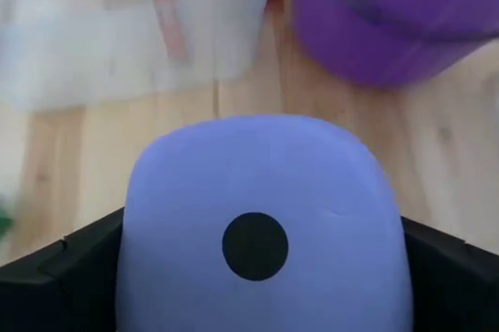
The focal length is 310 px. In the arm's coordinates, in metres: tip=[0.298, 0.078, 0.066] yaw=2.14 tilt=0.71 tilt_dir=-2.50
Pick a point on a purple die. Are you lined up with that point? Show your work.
Purple die: at (263, 229)
Spot straight below the gripper: (255, 215)
Offset right in the picture ≈ 0.000 m
Offset up in the picture ≈ -0.009 m
Picture right, in the arm's axes = (cos(yaw), sin(yaw)) = (cos(2.14), sin(2.14)) = (-0.539, 0.842)
Picture up, in the arm's axes = (-sin(yaw), cos(yaw)) = (-0.842, -0.539)
Move = offset right · picture right + offset up · picture up = 0.000 · (-0.539, 0.842) + (-0.009) · (-0.842, -0.539) = (0.008, 0.005) m
New position = tip + move = (0.298, 0.078) + (0.008, 0.005) = (0.306, 0.083) m
Distance to move = √(0.008² + 0.005²) = 0.009 m
Lined up (within 0.02 m)? 0.009 < 0.02, so yes
